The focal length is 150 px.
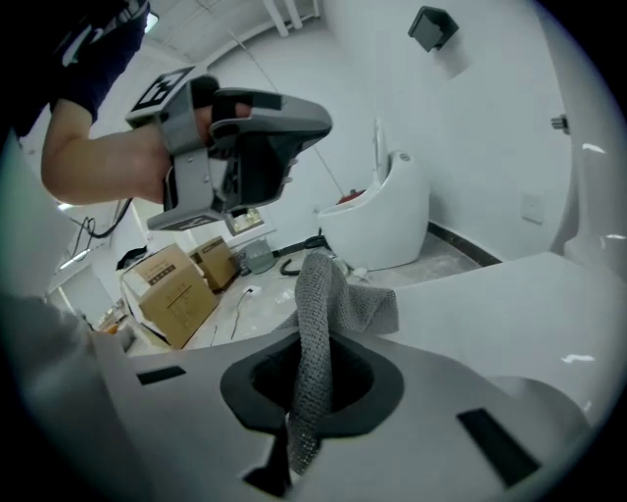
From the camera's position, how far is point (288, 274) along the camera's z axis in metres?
1.284

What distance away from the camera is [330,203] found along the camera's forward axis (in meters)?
1.553

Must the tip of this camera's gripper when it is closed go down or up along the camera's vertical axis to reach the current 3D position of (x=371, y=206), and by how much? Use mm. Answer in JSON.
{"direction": "up", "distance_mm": 286}

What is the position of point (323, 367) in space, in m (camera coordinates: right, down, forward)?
(0.003, 0.067, 0.075)

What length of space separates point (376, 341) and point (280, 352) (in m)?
0.056

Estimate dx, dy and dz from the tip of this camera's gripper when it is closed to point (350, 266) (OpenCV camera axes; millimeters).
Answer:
(218, 30, 861)

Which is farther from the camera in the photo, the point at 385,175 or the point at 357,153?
the point at 357,153

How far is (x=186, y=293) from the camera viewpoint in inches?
37.24

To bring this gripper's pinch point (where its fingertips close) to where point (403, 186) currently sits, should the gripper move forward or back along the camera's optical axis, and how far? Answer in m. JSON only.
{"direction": "forward", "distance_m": 0.506}

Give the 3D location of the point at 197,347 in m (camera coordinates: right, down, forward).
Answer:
(-0.834, 0.647, 0.753)

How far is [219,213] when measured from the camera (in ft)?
0.378

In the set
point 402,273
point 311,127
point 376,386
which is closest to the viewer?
point 376,386

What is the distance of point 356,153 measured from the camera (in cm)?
130.1

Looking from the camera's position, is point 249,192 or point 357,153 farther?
point 357,153

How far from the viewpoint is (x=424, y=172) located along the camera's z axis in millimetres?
620

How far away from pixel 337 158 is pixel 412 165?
38.87 inches

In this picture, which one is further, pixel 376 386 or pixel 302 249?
pixel 302 249

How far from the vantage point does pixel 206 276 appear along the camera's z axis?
1382 millimetres

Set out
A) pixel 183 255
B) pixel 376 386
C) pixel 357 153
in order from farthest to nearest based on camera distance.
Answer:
pixel 357 153 → pixel 183 255 → pixel 376 386

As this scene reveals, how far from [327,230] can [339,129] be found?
116.3cm

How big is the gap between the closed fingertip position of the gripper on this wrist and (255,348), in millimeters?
46

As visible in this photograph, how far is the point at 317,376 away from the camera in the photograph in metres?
0.072

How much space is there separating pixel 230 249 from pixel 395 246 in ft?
6.697

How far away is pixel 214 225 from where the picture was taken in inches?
78.45

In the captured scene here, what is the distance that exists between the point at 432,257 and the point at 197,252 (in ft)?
6.628

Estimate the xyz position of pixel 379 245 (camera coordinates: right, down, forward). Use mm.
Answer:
(339, -45, 788)
